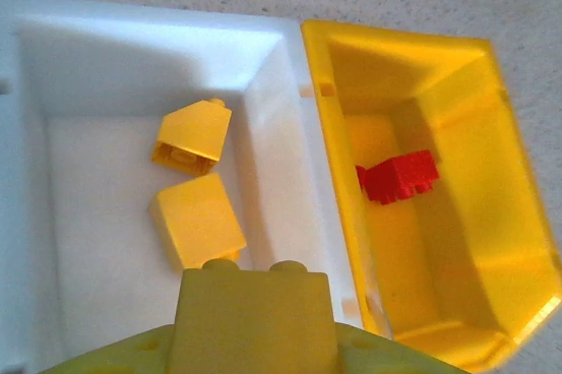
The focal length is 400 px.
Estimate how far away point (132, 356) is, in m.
0.074
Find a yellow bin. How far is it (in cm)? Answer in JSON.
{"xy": [492, 192], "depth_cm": 21.4}
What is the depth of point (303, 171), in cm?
16.3
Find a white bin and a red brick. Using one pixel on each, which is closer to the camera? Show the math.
White bin: at (10, 163), depth ≈ 12.1 cm
Red brick: at (397, 175), depth ≈ 22.8 cm
Compare the depths: 12.1 < 22.8
Closer to the camera: white bin
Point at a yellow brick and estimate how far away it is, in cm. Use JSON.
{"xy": [253, 338], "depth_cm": 7.5}
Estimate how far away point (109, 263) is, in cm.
19.5
